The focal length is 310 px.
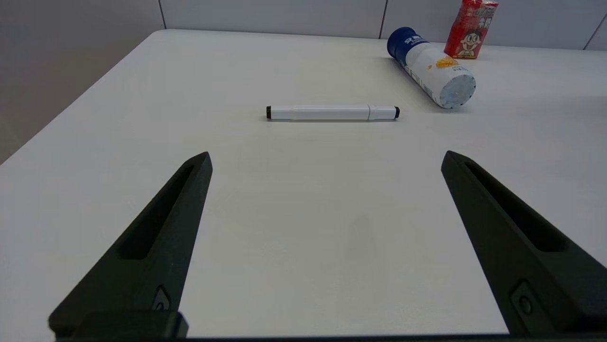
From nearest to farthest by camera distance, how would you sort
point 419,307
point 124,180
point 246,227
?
1. point 419,307
2. point 246,227
3. point 124,180

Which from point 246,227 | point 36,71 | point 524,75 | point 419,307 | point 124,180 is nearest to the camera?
point 419,307

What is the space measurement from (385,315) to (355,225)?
0.069 meters

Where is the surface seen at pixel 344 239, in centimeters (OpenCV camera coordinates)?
(2.7, 4.6, 22.1)

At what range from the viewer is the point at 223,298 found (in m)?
0.183

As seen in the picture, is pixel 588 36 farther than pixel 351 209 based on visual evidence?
Yes

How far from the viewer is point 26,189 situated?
24.2 cm

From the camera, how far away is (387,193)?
0.852 feet

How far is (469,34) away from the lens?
1.620ft

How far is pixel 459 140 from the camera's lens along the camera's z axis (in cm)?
32.9

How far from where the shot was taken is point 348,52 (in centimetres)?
51.1

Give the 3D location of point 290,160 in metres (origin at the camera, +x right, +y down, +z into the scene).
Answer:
(-0.017, -0.014, 0.287)

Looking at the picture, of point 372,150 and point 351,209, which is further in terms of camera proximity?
point 372,150

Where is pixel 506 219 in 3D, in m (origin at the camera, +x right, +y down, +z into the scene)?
(0.055, 0.012, 0.084)

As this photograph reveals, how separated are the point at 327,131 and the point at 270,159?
7.7 cm

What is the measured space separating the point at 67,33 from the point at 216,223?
580 mm

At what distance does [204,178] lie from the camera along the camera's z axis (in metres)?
0.111

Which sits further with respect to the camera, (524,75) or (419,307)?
(524,75)

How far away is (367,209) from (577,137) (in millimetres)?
287

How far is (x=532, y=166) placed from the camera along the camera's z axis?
299 millimetres

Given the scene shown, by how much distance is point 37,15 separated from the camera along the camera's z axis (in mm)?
537

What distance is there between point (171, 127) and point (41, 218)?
13.7cm

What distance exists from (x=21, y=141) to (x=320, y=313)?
2.816 ft
